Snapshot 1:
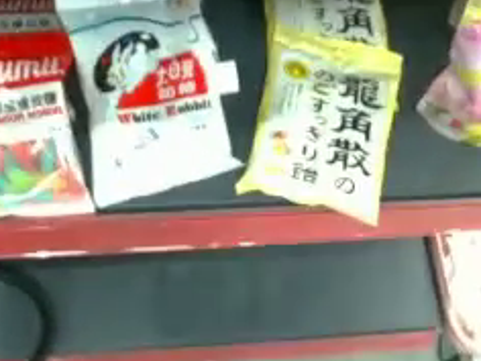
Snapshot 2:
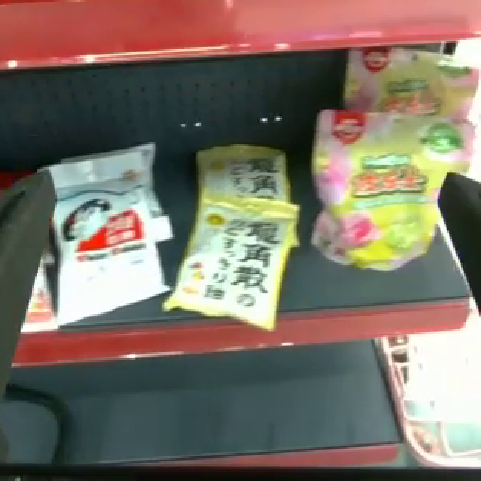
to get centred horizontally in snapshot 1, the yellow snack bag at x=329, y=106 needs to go left.
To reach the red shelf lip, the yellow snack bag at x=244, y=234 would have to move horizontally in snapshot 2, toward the left.
